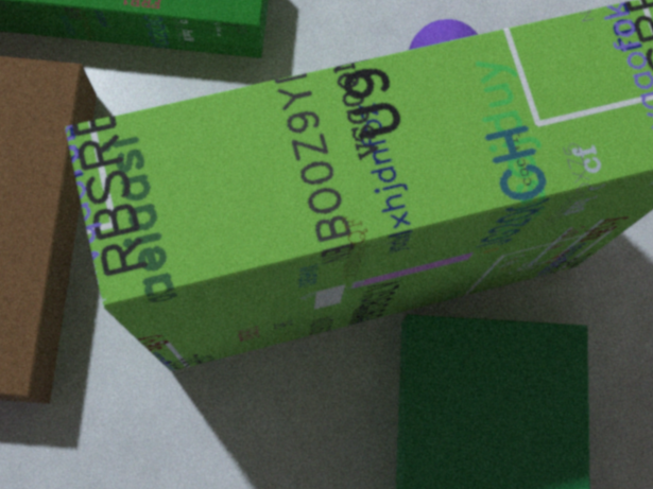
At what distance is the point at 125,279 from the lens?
0.283 m

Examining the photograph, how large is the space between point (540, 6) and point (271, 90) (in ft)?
0.831

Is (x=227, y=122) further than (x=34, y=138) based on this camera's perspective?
No

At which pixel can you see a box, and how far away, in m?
[389,179], 0.295 m

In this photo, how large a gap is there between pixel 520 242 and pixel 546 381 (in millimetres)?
96

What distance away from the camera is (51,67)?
440 mm

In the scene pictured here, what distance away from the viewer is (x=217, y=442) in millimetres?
436

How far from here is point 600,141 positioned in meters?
0.301

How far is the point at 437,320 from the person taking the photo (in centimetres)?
43.0

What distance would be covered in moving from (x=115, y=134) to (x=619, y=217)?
197 mm

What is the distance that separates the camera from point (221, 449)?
43.5cm

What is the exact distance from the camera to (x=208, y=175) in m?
0.293

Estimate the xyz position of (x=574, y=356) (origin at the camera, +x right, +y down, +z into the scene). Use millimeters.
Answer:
(116, 52, 429)

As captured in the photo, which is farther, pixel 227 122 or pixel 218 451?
pixel 218 451

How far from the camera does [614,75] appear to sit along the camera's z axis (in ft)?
1.008

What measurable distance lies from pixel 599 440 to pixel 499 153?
205 mm

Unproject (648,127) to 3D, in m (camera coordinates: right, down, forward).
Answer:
(0.106, -0.039, 0.303)

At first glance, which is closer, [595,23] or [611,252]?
[595,23]
